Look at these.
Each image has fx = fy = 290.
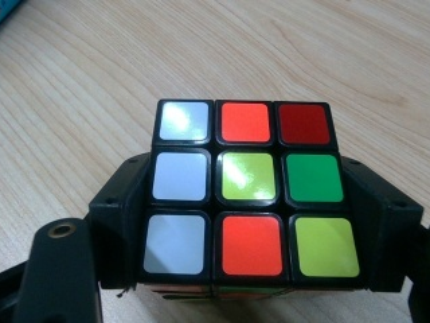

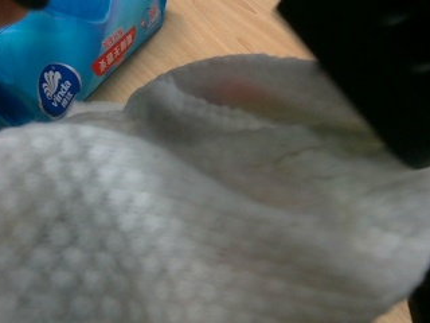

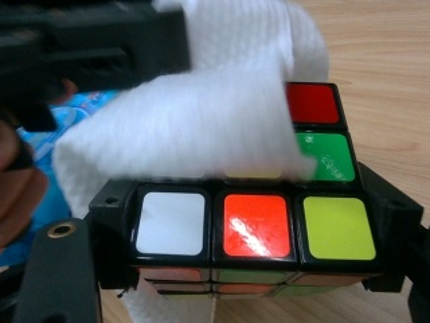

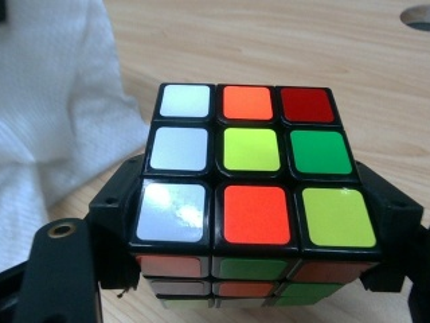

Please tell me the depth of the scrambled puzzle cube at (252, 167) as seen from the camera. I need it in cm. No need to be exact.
Approximately 7 centimetres

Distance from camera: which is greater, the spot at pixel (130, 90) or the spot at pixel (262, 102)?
The spot at pixel (130, 90)

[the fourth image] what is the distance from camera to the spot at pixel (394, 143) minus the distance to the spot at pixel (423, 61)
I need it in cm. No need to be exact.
Approximately -4 centimetres

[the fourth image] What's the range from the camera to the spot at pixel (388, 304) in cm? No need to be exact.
Approximately 13 centimetres

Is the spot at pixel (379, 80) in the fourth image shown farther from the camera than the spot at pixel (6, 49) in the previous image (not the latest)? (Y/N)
Y

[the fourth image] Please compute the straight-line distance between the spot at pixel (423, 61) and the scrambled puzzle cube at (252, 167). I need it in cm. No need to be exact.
Approximately 24 centimetres

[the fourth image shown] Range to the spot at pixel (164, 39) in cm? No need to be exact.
Approximately 31 centimetres

